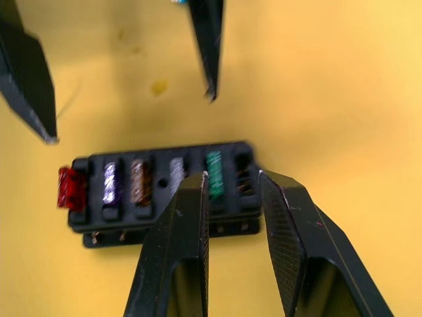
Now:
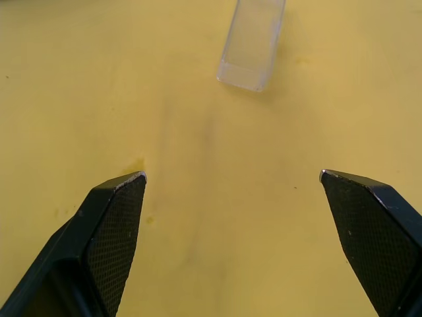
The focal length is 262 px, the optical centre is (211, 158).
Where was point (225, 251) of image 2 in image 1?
out of view
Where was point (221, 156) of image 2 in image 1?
out of view
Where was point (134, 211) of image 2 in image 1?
on the gripper
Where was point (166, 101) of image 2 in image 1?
out of view
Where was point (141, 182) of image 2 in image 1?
on the gripper
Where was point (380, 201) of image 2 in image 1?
on the gripper
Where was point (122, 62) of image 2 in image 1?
out of view
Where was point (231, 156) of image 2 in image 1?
out of view
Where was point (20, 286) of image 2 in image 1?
on the gripper
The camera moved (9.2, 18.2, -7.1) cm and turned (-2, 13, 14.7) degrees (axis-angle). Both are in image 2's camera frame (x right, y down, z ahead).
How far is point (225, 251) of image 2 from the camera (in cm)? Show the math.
Match in image 1: out of view, so can't triangulate
Depth ≈ 14.7 cm
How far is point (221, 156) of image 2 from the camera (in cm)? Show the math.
Match in image 1: out of view, so can't triangulate
Depth ≈ 17.0 cm
